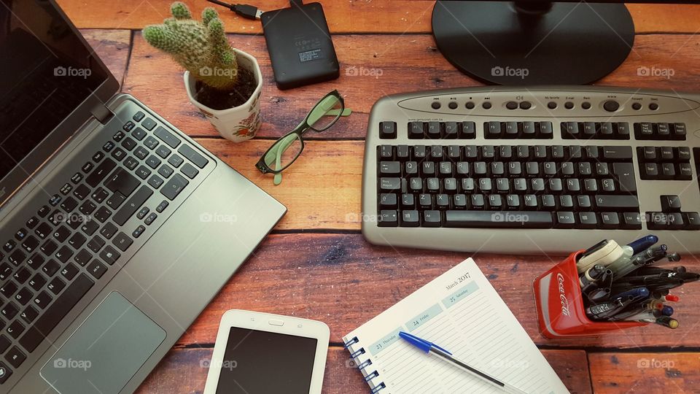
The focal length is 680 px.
Roughly how long would you say the laptop key near (x=56, y=312) is?
1) 5.9 in
2) 3.8 in

2

Would the red pen holder near (x=567, y=304) go between two walls 2 in apart?
1) No
2) Yes

1

Before I go further, how long is the eyeglasses near (x=296, y=135)?
1) 5.1 in
2) 7.6 in
3) 3.4 in
4) 11.4 in

1

6 in of clearance, enough for the white ceramic pot near (x=236, y=115)?
1) Yes
2) No

1

The white ceramic pot near (x=236, y=115) is how far from the camera?
1) 68.8 in
2) 44.8 in
3) 29.2 in
4) 105.7 in

3

